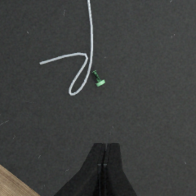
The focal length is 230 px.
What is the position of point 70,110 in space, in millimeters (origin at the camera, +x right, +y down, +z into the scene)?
(-48, 22, 425)

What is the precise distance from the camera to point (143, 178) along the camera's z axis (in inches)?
17.17

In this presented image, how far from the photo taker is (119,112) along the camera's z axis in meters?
0.41

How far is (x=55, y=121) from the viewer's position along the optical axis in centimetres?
43.3

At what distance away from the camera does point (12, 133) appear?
1.472 feet

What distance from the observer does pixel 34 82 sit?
0.42 metres

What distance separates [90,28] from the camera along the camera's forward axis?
39.0 cm

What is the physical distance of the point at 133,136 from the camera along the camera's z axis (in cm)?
42.1

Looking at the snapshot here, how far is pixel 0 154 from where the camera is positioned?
460 mm

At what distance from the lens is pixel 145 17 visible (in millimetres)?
373
